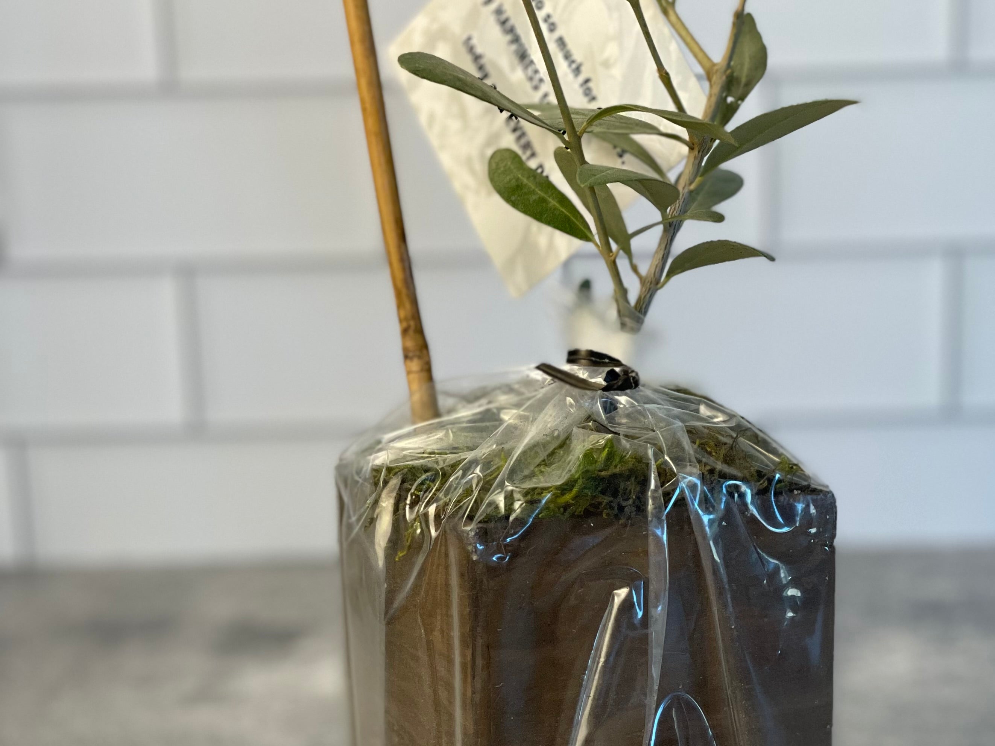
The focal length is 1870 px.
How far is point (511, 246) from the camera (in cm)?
57.4
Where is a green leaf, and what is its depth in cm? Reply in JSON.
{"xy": [469, 85], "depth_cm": 50.1}
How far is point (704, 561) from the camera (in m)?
0.495
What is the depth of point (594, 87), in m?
0.556
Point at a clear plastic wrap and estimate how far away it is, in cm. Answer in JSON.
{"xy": [594, 723], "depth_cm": 49.2}
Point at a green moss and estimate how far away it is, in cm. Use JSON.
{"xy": [586, 481], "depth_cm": 48.6}
